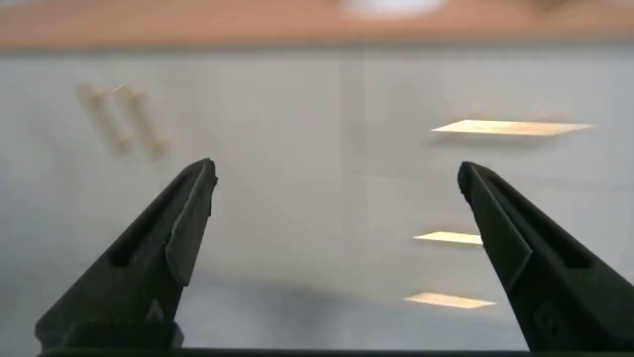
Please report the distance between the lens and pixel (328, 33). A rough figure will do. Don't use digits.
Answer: fifteen inches
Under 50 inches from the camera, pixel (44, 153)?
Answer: yes
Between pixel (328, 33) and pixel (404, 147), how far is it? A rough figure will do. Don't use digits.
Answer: eight inches
